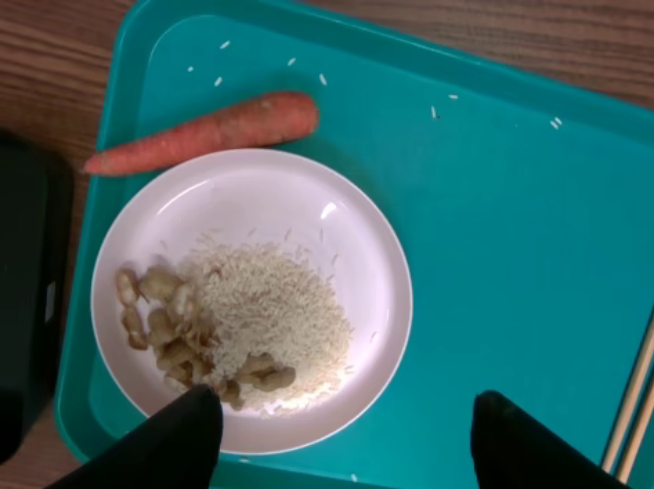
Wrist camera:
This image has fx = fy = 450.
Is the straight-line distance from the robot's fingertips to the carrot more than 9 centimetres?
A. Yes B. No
A
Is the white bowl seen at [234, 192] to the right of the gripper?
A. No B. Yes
A
